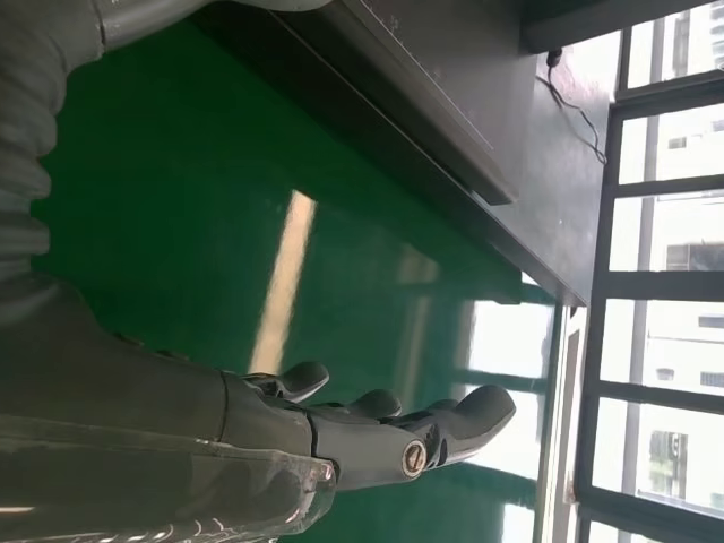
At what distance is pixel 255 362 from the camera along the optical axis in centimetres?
28.4

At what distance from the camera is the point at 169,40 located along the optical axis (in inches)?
9.50

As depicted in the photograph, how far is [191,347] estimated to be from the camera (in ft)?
0.833

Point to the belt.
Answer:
(187, 225)

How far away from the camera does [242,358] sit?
27.8 cm

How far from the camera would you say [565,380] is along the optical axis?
0.663 meters
